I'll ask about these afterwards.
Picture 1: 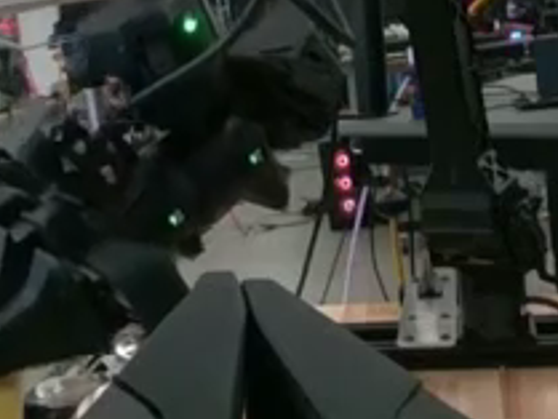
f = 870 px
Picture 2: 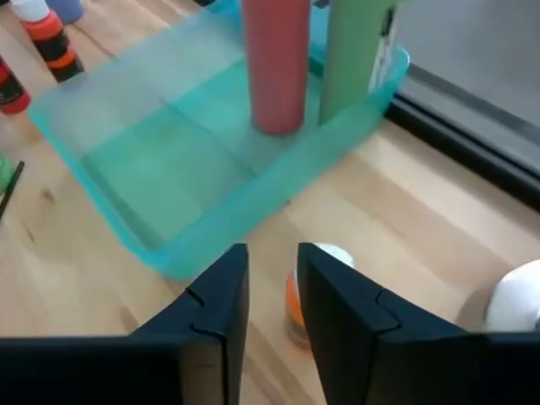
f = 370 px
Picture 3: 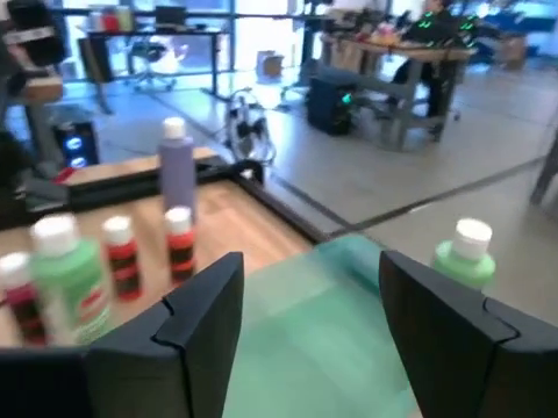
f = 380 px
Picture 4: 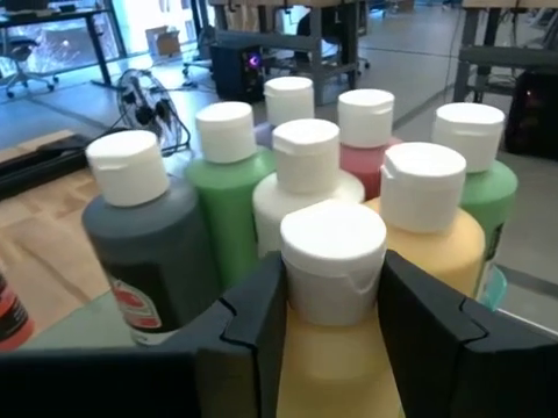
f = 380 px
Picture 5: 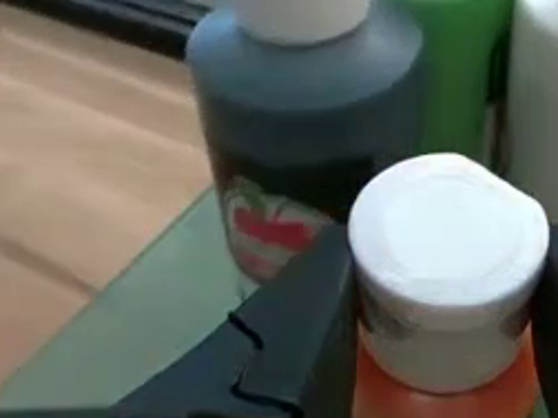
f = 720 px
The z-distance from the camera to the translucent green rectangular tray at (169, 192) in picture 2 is 30.4 cm.
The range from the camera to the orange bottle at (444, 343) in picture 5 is 9.6 cm.
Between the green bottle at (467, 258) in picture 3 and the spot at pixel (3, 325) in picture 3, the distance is 46.5 cm.
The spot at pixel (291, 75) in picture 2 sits 28.3 cm from the camera.
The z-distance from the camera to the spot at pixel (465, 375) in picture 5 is 10.1 cm.
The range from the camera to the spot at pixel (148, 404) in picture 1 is 7.2 cm.
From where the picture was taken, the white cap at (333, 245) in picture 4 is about 9.0 cm away.
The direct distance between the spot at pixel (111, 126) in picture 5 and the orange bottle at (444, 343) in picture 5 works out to 29.0 cm.
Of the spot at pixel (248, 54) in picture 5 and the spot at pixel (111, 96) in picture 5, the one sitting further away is the spot at pixel (111, 96) in picture 5.
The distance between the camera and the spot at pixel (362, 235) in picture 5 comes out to 9.8 cm.
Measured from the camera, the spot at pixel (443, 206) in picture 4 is 11.9 cm away.
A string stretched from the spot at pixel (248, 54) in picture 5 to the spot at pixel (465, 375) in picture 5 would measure 7.4 cm.
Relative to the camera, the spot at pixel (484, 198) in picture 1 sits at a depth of 62.1 cm.
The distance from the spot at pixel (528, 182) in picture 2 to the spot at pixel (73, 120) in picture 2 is 36.6 cm.
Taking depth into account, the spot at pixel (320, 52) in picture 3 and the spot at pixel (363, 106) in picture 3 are 91.2 cm apart.
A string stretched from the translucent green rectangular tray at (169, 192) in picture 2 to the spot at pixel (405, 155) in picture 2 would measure 20.3 cm.
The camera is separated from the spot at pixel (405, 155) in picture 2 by 31.8 cm.
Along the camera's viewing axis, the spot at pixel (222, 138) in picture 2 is 33.3 cm out.
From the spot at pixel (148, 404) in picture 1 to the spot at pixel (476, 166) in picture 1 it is 56.9 cm.
